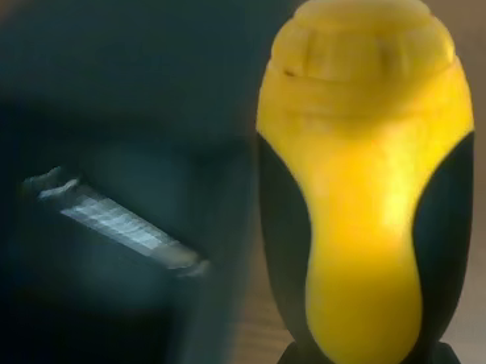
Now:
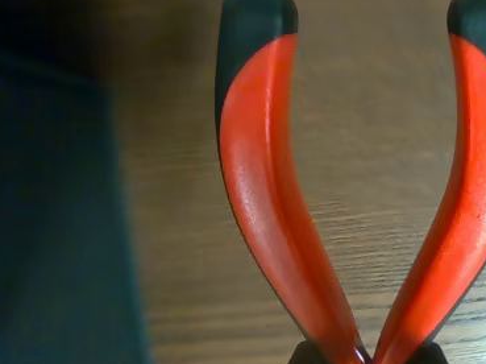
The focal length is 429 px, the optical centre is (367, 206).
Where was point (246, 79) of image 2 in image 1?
moved
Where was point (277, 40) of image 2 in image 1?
moved
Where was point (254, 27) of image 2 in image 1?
moved
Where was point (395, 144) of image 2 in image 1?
hidden
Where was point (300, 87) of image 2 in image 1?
hidden
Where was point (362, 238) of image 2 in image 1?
hidden
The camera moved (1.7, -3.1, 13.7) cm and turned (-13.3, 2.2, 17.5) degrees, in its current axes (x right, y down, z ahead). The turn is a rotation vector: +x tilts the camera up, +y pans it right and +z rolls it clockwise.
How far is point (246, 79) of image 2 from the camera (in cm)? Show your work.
Same point in image 1: it moved, so can't triangulate
Depth by eye ≈ 6.6 cm
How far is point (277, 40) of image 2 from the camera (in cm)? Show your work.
Same point in image 1: it moved, so can't triangulate
Depth by eye ≈ 6.5 cm
